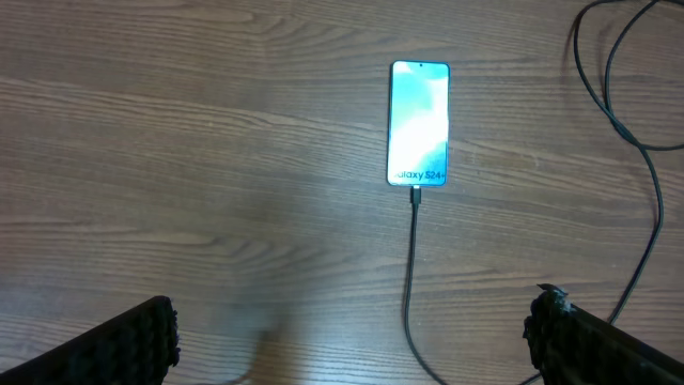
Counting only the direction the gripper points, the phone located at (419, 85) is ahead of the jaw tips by 38.4 cm.
